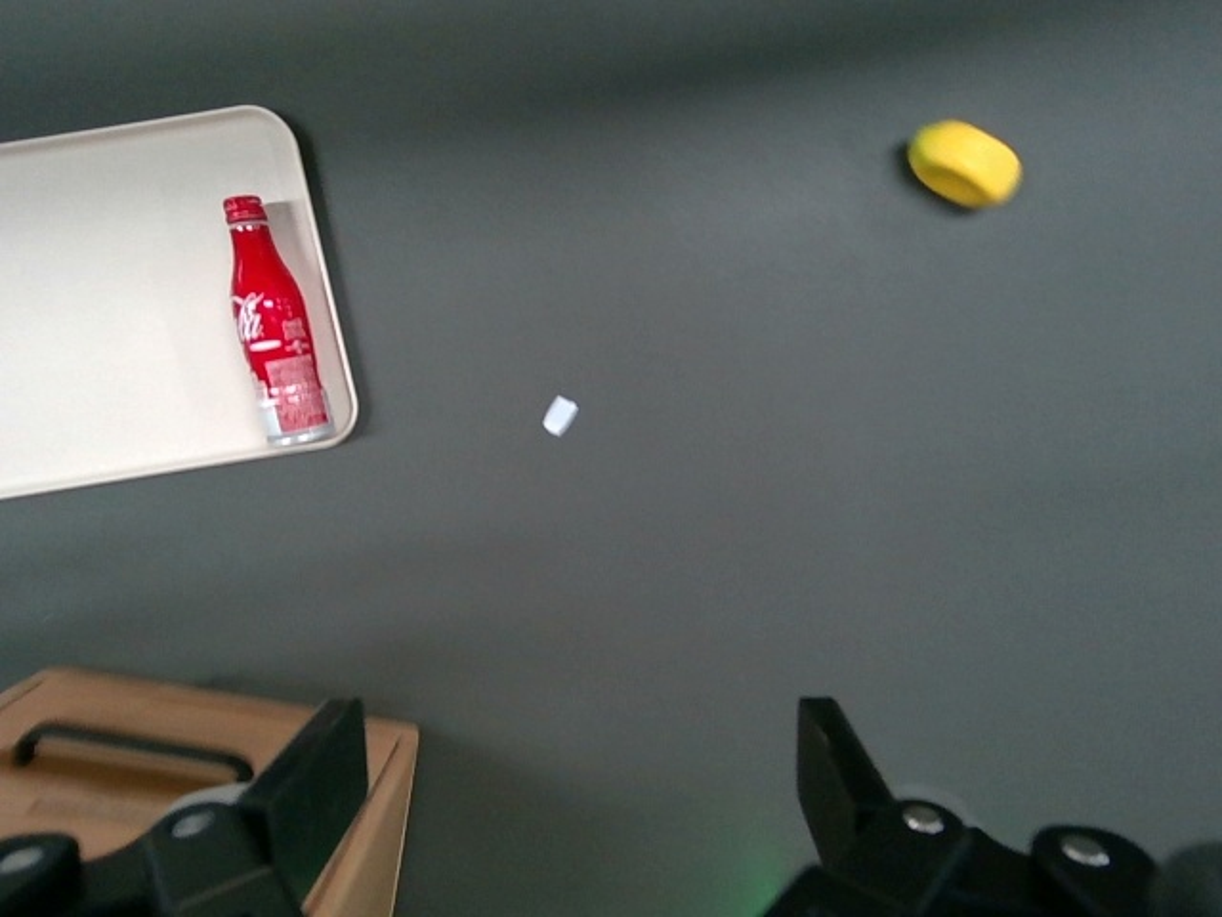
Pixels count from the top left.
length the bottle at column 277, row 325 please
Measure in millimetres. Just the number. 191
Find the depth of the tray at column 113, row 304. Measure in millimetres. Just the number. 589
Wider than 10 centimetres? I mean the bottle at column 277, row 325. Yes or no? No.
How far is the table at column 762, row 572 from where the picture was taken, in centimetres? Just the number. 65.6
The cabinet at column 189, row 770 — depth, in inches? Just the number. 21.6
